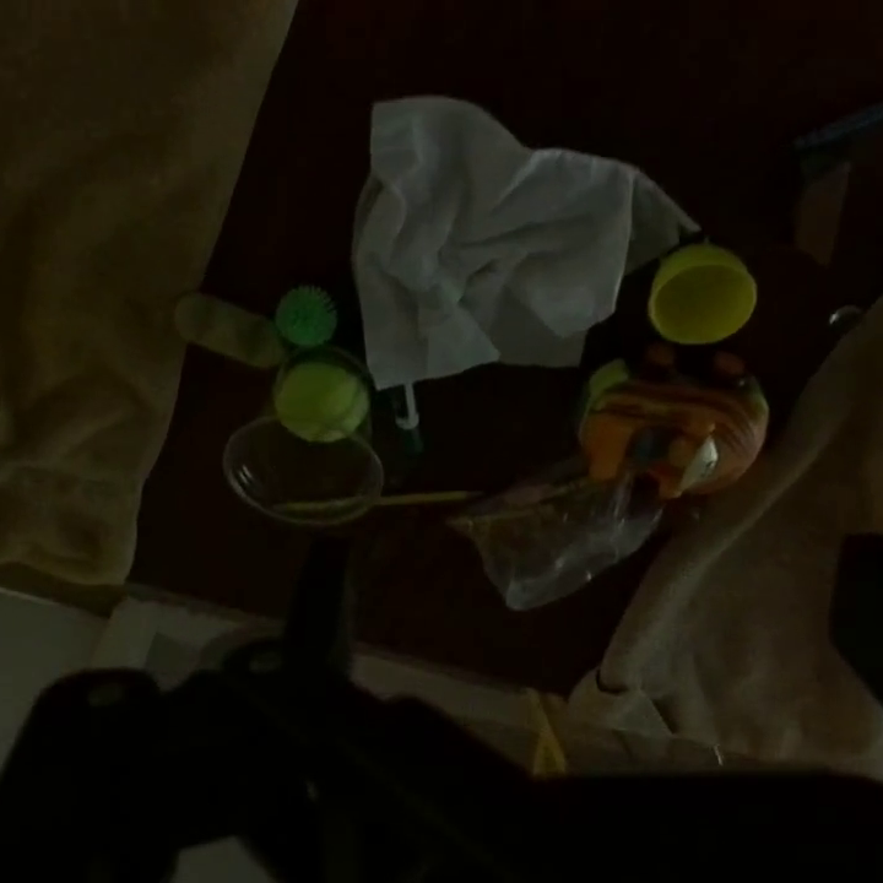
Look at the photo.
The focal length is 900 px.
### depth of the orange toy
Report lengths in metres.
0.558 meters

### What's the minimum gripper opening that fits around the spiky green ball in metres?
0.039 meters

### depth from camera for the spiky green ball
Report lengths in metres.
0.550 meters

### Looking at this photo, what's the depth of the yellow cup in metres?
0.522 meters

